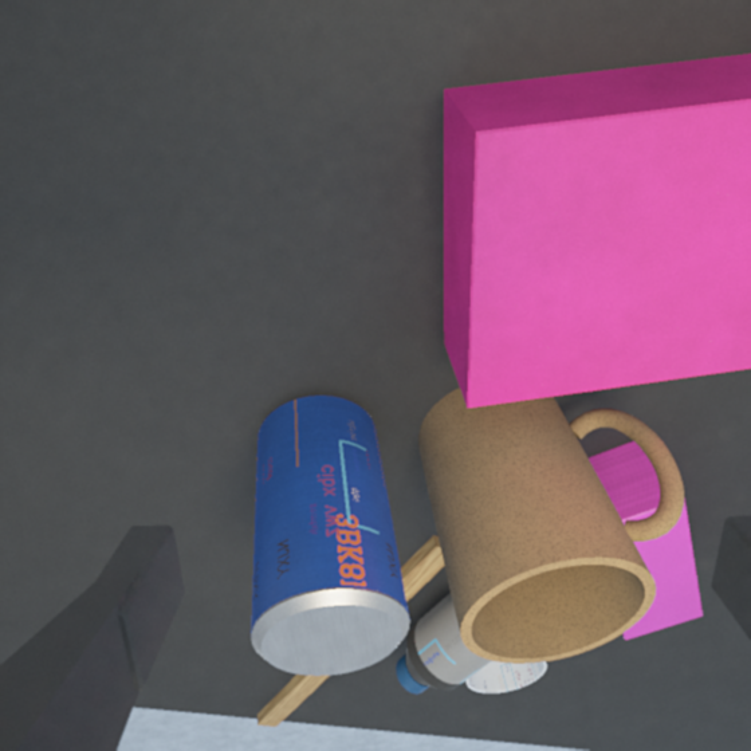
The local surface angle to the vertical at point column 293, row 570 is 0 deg.
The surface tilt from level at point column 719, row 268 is 0 deg.
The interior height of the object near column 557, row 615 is 11.4 cm.
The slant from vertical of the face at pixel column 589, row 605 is 0 deg.
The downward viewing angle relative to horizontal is 50 deg.
